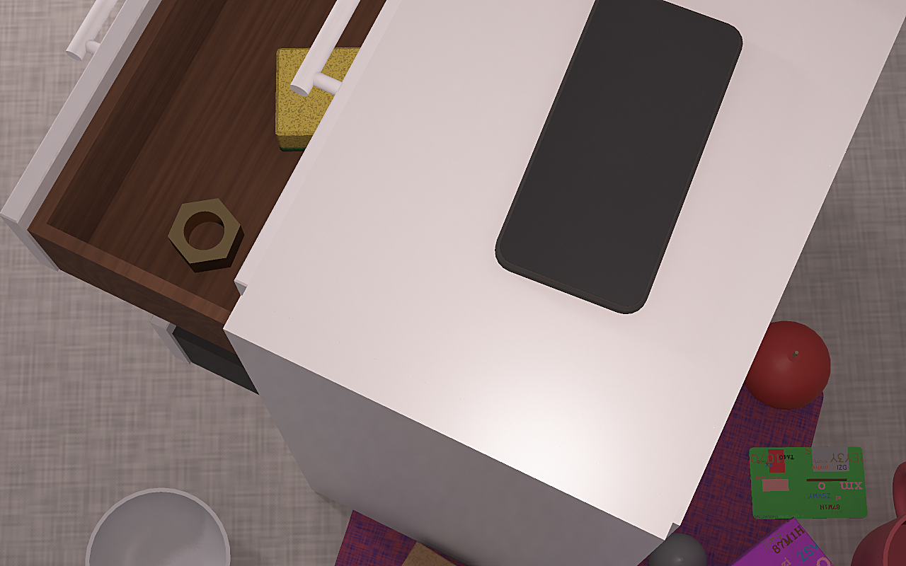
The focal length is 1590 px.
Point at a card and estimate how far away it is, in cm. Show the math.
Location: (807, 482)
Opposite edges: (751, 483), (864, 482)
Apparent size = √((864 - 751)² + (483 - 482)²) = 113 px
Real size ≈ 8.5 cm
Depth = focal length · real size / apparent size = 1590 · 8.5 / 113 = 119.6 cm
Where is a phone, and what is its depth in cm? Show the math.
Location: (619, 151)
Opposite edges: (545, 119), (693, 175)
Apparent size = √((693 - 545)² + (175 - 119)²) = 158 px
Real size ≈ 7.4 cm
Depth = focal length · real size / apparent size = 1590 · 7.4 / 158 = 74.5 cm
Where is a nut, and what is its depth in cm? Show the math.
Location: (198, 216)
Opposite edges: (181, 205), (231, 265)
Apparent size = √((231 - 181)² + (265 - 205)²) = 78 px
Real size ≈ 4.7 cm
Depth = focal length · real size / apparent size = 1590 · 4.7 / 78 = 95.8 cm
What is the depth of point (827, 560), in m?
1.111
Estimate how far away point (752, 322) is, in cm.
72.7
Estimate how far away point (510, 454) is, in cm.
70.9
